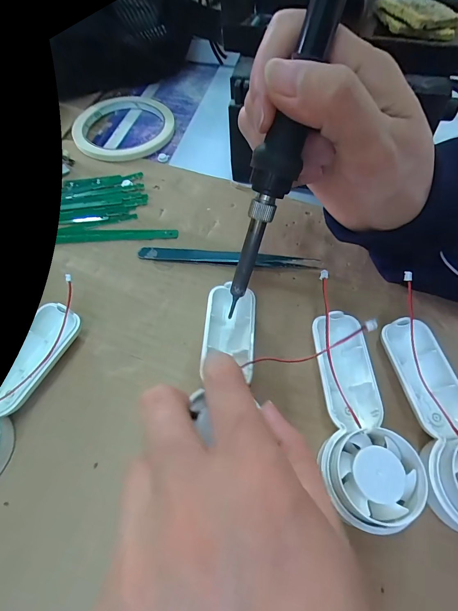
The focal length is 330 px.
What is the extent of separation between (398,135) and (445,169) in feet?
0.164

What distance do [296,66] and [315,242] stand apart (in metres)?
0.138

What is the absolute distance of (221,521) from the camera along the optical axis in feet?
0.313

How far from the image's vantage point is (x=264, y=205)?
0.155m

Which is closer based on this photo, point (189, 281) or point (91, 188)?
point (189, 281)

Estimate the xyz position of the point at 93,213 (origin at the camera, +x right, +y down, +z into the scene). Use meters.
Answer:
(-0.108, -0.073, 0.261)

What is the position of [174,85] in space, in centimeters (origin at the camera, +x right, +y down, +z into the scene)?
(-6.0, -24.0, 35.8)

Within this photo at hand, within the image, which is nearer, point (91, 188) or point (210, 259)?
point (210, 259)

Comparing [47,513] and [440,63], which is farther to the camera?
[440,63]

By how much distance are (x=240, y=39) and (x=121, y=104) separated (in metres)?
0.166

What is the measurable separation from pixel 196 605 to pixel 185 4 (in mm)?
431

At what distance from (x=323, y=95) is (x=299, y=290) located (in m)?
0.130

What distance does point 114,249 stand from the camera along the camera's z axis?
0.805 ft

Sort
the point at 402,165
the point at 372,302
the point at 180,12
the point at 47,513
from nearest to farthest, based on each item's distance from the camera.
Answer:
the point at 402,165, the point at 47,513, the point at 372,302, the point at 180,12

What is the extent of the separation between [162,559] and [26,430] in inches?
5.19

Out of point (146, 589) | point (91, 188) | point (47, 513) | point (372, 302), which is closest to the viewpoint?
point (146, 589)

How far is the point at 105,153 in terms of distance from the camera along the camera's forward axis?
291mm

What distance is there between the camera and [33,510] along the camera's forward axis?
0.166m

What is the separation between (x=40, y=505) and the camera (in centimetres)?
16.7

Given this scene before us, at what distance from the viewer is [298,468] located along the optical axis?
5.45 inches

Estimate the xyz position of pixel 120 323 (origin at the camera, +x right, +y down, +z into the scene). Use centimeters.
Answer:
(-7.2, 1.2, 21.7)

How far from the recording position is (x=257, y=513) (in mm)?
96

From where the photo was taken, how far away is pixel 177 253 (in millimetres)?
241
